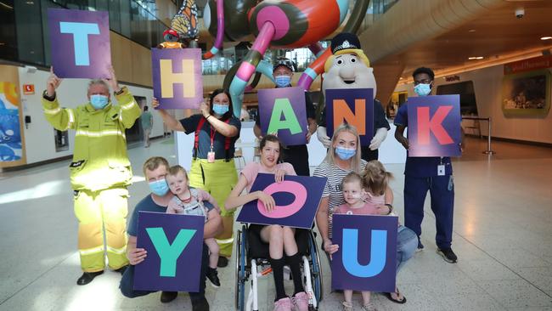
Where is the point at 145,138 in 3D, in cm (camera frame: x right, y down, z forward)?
(-441, -56, 1301)

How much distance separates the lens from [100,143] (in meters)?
2.58

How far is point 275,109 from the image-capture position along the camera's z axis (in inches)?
106

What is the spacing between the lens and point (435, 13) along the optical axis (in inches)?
235

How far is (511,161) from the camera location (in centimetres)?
767

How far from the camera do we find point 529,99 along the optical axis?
10.0 metres

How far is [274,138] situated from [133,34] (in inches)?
560

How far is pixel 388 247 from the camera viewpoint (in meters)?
1.98

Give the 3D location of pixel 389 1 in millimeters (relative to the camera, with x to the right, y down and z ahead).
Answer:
(2737, -3721, 9289)

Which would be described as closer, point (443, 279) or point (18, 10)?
point (443, 279)

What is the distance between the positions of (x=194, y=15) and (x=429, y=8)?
5.10 m

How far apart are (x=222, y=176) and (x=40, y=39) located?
835cm

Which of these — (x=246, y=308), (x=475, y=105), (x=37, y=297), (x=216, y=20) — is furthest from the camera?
(x=475, y=105)

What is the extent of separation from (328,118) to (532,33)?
21.8ft

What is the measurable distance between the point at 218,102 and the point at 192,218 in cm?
101

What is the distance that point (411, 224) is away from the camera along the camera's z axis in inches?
116

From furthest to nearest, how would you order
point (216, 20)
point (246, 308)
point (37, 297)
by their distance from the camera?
point (216, 20) → point (37, 297) → point (246, 308)

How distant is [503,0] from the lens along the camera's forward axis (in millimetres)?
4645

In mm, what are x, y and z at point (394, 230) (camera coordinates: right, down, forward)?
(603, 383, 1959)

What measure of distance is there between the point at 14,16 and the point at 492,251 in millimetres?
9631

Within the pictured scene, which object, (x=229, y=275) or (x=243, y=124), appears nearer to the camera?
(x=229, y=275)

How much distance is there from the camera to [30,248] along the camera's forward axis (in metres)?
3.37

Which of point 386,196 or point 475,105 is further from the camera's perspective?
point 475,105
